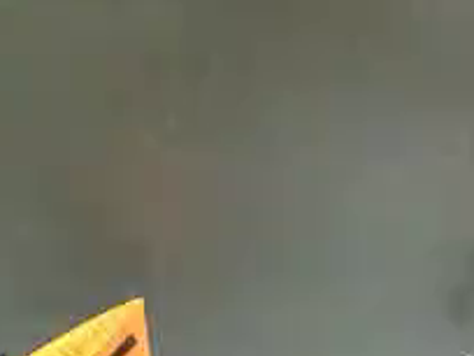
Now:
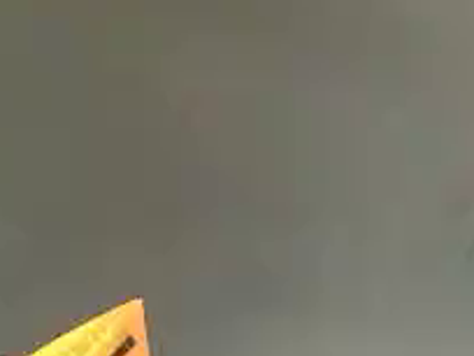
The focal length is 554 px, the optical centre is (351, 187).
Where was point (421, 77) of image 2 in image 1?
[410, 15]
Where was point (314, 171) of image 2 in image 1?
[259, 159]
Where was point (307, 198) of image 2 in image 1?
[252, 199]
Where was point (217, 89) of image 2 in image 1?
[98, 39]
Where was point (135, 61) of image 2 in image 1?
out of view
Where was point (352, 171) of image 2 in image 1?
[313, 159]
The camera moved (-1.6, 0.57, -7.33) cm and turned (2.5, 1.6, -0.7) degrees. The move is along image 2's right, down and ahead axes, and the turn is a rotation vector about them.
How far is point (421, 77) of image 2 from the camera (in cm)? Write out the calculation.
In image 1: (410, 15)
Lens distortion: small
With the camera's turn undone = (410, 15) rotated by (-2.5, -1.6, 0.7) degrees = (396, 42)
Parallax in y = 42 - 77 = -35 px
Pixels from centre = 42 - 187 = -145 px
Depth = (focal length × move down - pixels from centre × move ahead) / parallax = (554 × 0.57 - (-145) × (-7.33)) / (-35) = (315.78 - 1062.85) / (-35) = -747.07 / (-35) = 21.3 cm
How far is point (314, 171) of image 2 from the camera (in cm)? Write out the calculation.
In image 1: (259, 159)
Lens distortion: small
With the camera's turn undone = (259, 159) rotated by (-2.5, -1.6, 0.7) degrees = (243, 182)
Parallax in x = 243 - 314 = -71 px
Pixels from centre = 243 - 351 = -108 px
Depth = (focal length × move right - pixels from centre × move ahead) / parallax = (554 × (-1.6) - (-108) × (-7.33)) / (-71) = (-886.4 - 791.64) / (-71) = -1678.04 / (-71) = 23.6 cm
